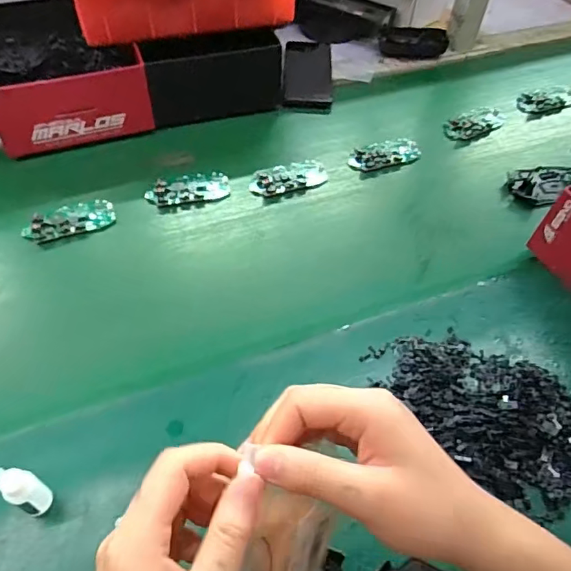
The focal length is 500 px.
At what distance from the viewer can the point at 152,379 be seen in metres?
0.473

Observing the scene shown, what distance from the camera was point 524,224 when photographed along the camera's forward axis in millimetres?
622

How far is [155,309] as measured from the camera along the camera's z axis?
0.519 metres

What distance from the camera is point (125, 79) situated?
2.046 ft

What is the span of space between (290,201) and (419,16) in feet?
1.993

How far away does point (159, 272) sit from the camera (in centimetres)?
54.8

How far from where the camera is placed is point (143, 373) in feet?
1.561

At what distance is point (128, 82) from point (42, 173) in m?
0.157

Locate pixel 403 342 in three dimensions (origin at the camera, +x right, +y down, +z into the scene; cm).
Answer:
(11.5, 5.6, 49.5)

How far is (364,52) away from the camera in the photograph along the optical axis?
32.78 inches

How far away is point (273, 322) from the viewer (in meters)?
0.513

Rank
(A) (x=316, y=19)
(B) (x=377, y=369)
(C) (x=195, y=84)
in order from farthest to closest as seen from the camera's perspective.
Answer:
(A) (x=316, y=19) > (C) (x=195, y=84) > (B) (x=377, y=369)

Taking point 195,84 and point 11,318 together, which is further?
point 195,84

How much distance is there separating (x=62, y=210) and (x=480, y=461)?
0.506m

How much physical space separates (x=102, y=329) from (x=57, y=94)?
0.304 meters

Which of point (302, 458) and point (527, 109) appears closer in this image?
point (302, 458)

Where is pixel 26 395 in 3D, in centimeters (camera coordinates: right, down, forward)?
(-23.4, 10.0, 45.6)

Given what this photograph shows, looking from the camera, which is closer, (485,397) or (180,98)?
(485,397)

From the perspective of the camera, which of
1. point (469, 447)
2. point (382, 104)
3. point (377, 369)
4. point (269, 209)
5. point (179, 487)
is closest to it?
point (179, 487)

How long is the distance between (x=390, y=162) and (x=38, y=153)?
1.478 ft

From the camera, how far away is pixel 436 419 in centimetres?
44.2

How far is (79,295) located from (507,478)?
0.438 m

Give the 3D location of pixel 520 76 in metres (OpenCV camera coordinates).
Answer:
(0.378, -0.338, 0.814)
